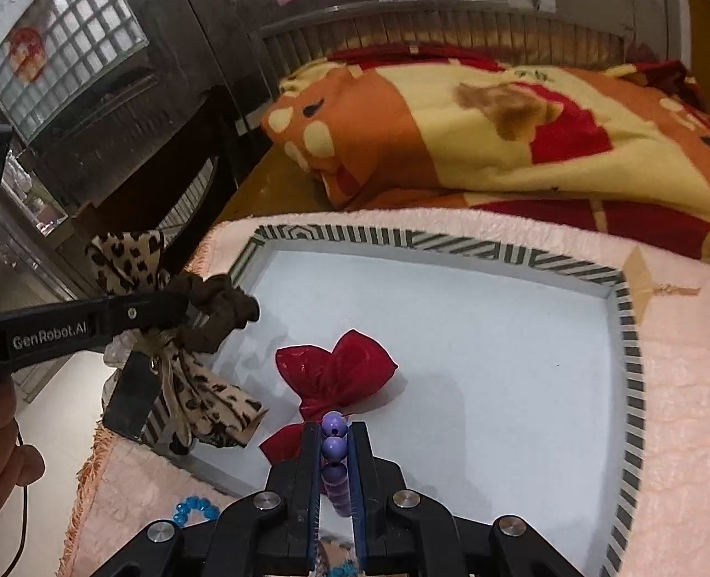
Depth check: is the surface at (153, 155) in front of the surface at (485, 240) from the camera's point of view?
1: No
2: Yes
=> 1
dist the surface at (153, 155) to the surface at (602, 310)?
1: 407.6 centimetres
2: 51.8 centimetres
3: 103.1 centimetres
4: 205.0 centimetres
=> 2
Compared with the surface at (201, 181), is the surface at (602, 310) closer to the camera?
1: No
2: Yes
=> 2
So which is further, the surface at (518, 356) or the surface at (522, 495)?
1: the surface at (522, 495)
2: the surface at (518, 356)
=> 2
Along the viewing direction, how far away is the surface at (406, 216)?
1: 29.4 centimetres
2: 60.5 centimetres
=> 1
